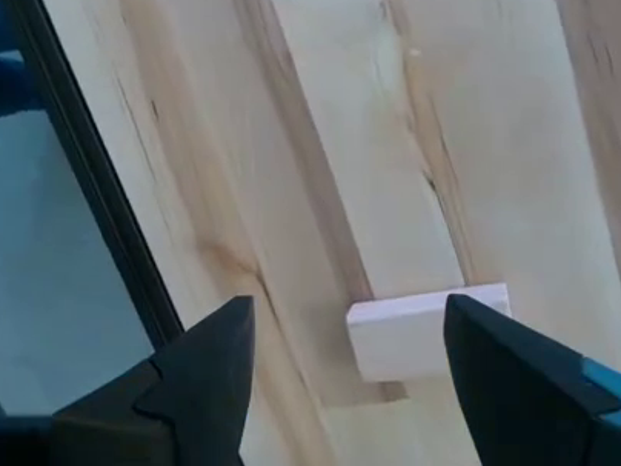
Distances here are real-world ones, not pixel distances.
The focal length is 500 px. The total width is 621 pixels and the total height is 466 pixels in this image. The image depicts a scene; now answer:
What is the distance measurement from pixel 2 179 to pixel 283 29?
138.8 cm

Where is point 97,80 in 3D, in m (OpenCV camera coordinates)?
(-0.091, -0.065, 0.211)

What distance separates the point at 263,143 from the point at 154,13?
67 mm

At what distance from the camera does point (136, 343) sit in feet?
4.470

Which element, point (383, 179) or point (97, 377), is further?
point (97, 377)

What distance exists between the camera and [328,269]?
0.208 m

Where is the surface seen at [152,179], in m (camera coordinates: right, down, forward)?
(-0.069, -0.024, 0.218)

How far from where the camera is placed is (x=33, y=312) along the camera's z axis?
142.8 cm

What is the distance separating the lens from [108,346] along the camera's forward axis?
4.568 ft

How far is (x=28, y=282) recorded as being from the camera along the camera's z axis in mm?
1399

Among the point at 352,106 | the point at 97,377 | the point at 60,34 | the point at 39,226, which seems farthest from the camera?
the point at 97,377

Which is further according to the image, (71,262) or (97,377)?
(97,377)

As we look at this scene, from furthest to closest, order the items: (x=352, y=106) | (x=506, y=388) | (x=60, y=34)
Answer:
(x=60, y=34) > (x=352, y=106) > (x=506, y=388)

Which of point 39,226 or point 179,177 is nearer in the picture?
point 179,177

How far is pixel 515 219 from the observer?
7.11 inches

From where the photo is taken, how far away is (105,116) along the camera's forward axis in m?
0.215

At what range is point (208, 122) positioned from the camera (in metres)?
0.203

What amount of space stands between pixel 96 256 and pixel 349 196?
49.29 inches

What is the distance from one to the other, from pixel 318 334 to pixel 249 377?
123mm

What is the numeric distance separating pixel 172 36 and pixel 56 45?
0.186 feet

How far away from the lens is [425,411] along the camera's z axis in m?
0.216

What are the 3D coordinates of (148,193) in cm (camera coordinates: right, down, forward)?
(-7.2, -1.8, 22.2)

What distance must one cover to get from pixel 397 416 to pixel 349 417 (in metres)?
0.022
